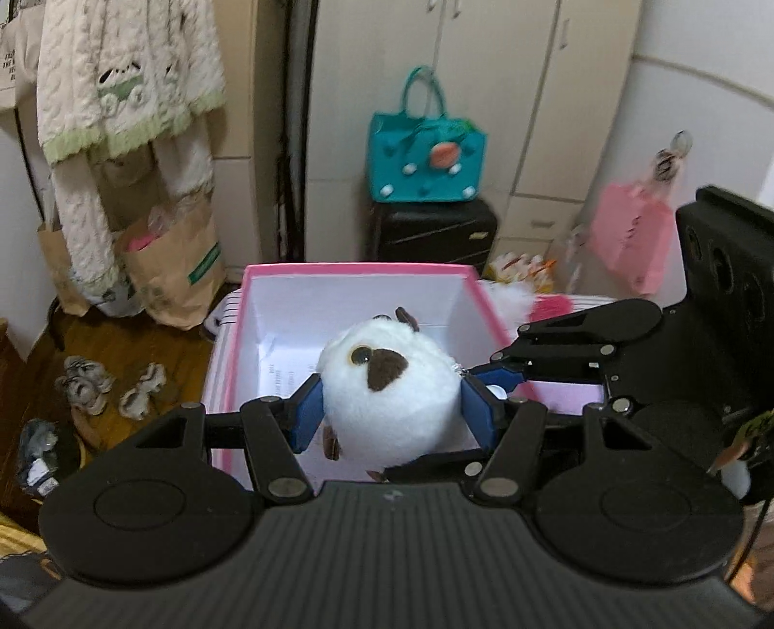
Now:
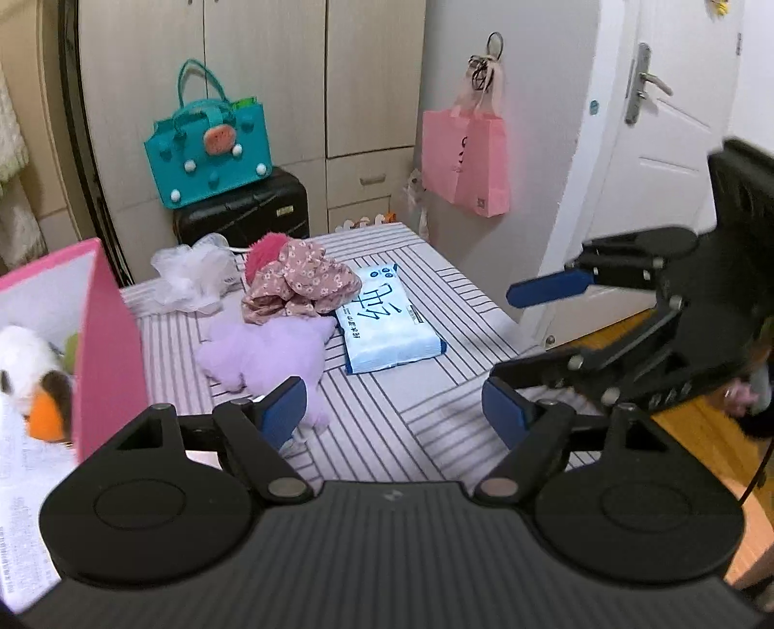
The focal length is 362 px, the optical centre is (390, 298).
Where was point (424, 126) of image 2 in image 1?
[604, 193]
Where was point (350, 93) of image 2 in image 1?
[548, 141]
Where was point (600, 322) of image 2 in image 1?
hidden
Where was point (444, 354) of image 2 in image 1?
hidden
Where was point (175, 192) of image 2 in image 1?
[387, 188]
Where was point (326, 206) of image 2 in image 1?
[498, 235]
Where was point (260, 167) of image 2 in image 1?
[467, 190]
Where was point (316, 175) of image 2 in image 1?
[499, 205]
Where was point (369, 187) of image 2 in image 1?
[537, 229]
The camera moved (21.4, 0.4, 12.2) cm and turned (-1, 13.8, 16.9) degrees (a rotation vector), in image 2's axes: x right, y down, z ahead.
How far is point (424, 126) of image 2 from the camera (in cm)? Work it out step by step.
In image 1: (604, 193)
Lens distortion: too large to triangulate
Depth ≈ 99.9 cm
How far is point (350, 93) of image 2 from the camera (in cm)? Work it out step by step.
In image 1: (548, 141)
Lens distortion: too large to triangulate
Depth ≈ 98.8 cm
